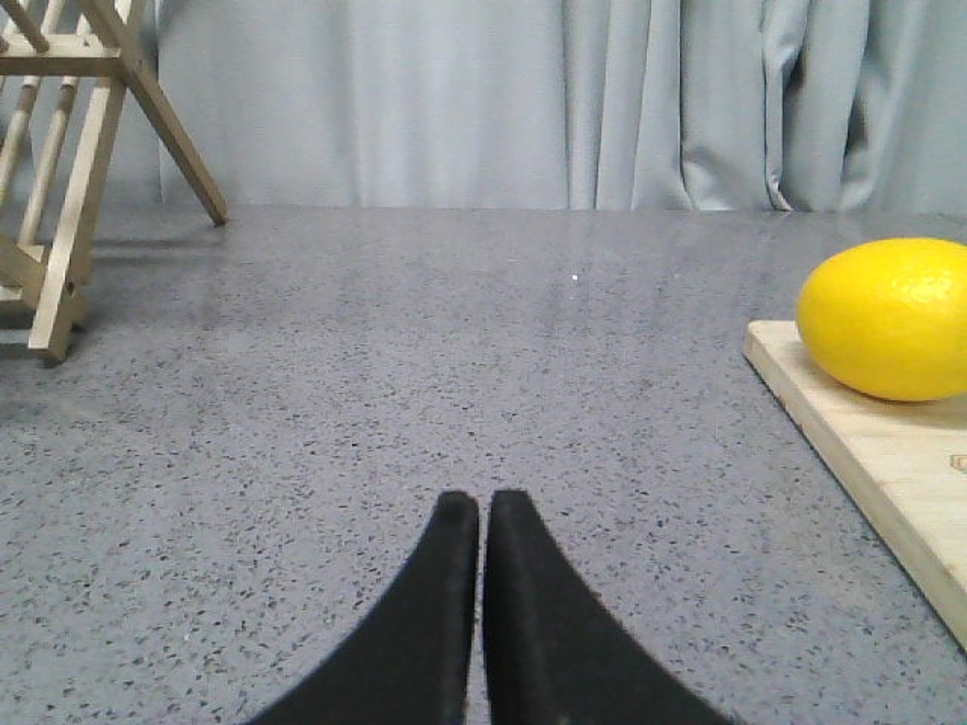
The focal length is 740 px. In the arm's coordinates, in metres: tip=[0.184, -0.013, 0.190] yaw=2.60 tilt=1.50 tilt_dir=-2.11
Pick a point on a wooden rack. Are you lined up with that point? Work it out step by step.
Wooden rack: pixel (95, 136)
Spot straight below the gripper: below the picture
Gap right in the picture ≈ -0.211 m
Gap up in the picture ≈ 0.332 m
Picture right, in the arm's axes = (cos(yaw), sin(yaw)) = (cos(2.60), sin(2.60)) = (-0.857, 0.516)
Picture up, in the arm's axes = (-sin(yaw), cos(yaw)) = (-0.516, -0.857)
Move = gap right · picture right + gap up · picture up = -0.211 · (-0.857, 0.516) + 0.332 · (-0.516, -0.857) = (0.010, -0.393) m
Goal = tip + move = (0.184, -0.013) + (0.010, -0.393) = (0.194, -0.406) m
Distance to move = √(0.010² + (-0.393)²) = 0.393 m
Lined up (within 0.02 m)? 0.393 ≥ 0.02, so no
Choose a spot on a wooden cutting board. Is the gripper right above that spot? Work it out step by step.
Wooden cutting board: pixel (869, 455)
Spot straight below the gripper: below the picture
Gap right in the picture ≈ 0.141 m
Gap up in the picture ≈ 0.136 m
Picture right, in the arm's axes = (cos(yaw), sin(yaw)) = (cos(2.60), sin(2.60)) = (-0.857, 0.516)
Picture up, in the arm's axes = (-sin(yaw), cos(yaw)) = (-0.516, -0.857)
Move = gap right · picture right + gap up · picture up = 0.141 · (-0.857, 0.516) + 0.136 · (-0.516, -0.857) = (-0.191, -0.044) m
Goal = tip + move = (0.184, -0.013) + (-0.191, -0.044) = (-0.007, -0.057) m
Distance to move = √((-0.191)² + (-0.044)²) = 0.196 m
Lined up (within 0.02 m)? 0.196 ≥ 0.02, so no
